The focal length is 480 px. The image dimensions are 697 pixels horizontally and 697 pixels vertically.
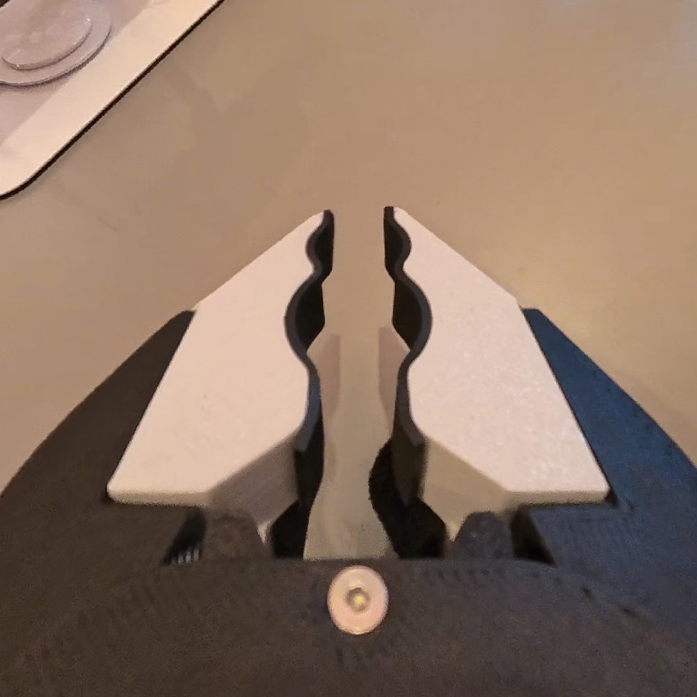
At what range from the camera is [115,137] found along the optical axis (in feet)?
0.87

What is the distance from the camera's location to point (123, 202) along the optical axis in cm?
24.6

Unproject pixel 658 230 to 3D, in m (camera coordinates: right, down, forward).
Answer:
(0.127, -0.050, 0.188)

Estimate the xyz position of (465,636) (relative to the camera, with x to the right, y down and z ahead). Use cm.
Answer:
(1.1, 2.7, 5.2)

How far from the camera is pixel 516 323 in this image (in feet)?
0.30

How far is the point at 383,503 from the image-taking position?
6.98 inches

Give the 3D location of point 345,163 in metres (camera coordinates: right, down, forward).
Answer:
(-0.002, -0.095, 0.228)

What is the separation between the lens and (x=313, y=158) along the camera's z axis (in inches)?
9.17

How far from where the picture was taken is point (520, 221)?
0.20 metres

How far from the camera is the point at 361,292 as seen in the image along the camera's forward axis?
0.668ft

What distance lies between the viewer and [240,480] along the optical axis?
6.9 cm

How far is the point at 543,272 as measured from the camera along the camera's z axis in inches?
7.54
